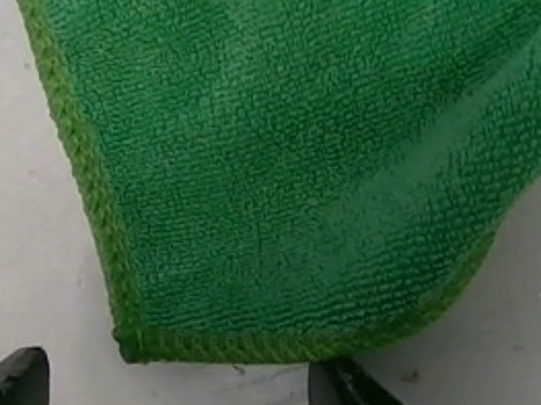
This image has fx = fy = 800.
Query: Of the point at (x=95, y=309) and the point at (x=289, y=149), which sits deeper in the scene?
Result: From the camera's viewpoint, the farther of the point at (x=95, y=309) and the point at (x=289, y=149) is the point at (x=95, y=309).
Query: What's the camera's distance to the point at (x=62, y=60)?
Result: Relative to the camera, the point at (x=62, y=60) sits at a depth of 14.2 cm.
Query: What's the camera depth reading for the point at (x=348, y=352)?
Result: The point at (x=348, y=352) sits 13.7 cm from the camera.
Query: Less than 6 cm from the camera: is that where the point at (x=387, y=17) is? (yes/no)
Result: no
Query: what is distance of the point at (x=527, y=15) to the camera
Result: The point at (x=527, y=15) lies at roughly 11.8 cm from the camera.
